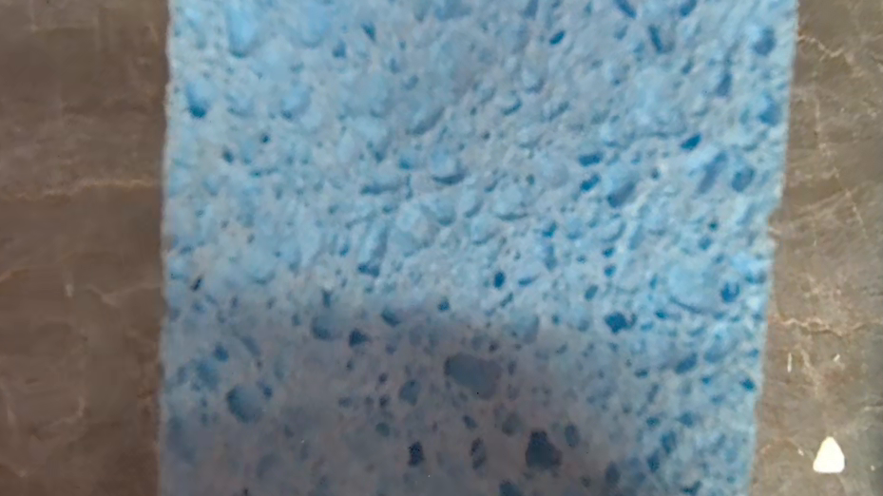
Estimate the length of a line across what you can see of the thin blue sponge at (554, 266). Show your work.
Real span: about 7.0 cm
Opposite edges: (162, 247), (768, 277)
Span in the image = sqrt((768 - 162)^2 + (277 - 247)^2) = 607 px
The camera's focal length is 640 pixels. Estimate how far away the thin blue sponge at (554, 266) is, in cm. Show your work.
Depth = focal length * real span / span in the image = 640 * 7.0 / 607 = 7.4 cm
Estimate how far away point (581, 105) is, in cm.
7.4
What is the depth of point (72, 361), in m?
0.132
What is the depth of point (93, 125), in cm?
13.7
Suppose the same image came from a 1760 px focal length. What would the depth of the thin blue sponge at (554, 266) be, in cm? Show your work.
Depth = focal length * real span / span in the image = 1760 * 7.0 / 607 = 20.3 cm
